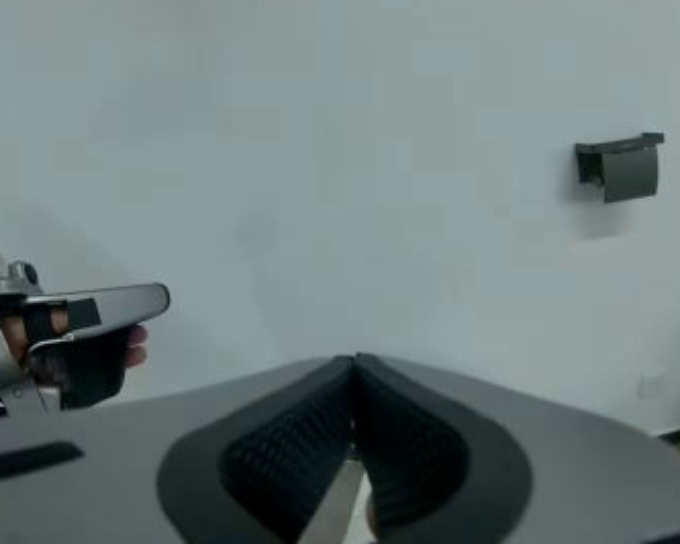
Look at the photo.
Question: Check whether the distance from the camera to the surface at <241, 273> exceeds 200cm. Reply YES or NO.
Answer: NO

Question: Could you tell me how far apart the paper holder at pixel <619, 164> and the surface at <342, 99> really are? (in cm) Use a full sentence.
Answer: A string stretched from the paper holder at pixel <619, 164> to the surface at <342, 99> would measure 65.6cm.

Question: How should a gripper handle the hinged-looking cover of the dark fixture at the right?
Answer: Move the cover gently by its lower edge, without pulling hard on the fixture.

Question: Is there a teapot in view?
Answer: No, there isn't.

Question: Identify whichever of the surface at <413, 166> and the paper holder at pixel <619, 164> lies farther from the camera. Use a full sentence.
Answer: Comparing the surface at <413, 166> with the paper holder at pixel <619, 164>, the object at greater depth is the surface at <413, 166>.

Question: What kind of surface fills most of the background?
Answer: A plain, pale wall fills most of the background.

